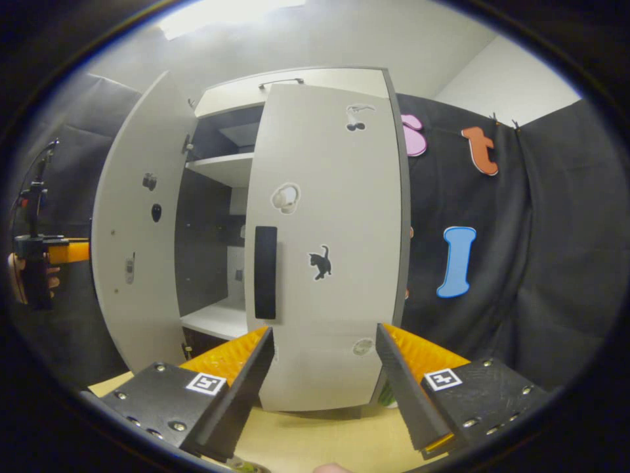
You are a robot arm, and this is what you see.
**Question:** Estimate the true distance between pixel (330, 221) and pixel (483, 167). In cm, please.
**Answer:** In the real scene, pixel (330, 221) and pixel (483, 167) are separated by 81.4 cm, point to point.

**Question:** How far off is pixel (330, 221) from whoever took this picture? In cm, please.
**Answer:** The distance from the camera to pixel (330, 221) is 33.8 cm.

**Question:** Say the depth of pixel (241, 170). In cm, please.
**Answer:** In camera coordinates, pixel (241, 170) has a depth of 50.8 cm.

